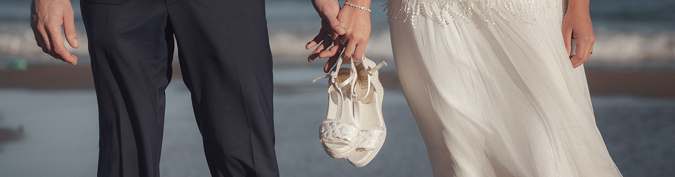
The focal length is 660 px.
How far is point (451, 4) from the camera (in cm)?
136.6
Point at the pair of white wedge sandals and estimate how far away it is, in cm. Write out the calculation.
Position in the image: (354, 112)
Edges: (353, 165), (362, 58)
Apparent size = √((362 - 353)² + (165 - 58)²) = 107 px
Physical size ≈ 25.0 cm
Depth = focal length · physical size / apparent size = 660 · 25.0 / 107 = 154.2 cm
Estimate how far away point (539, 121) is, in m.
1.341
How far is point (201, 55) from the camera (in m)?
1.312
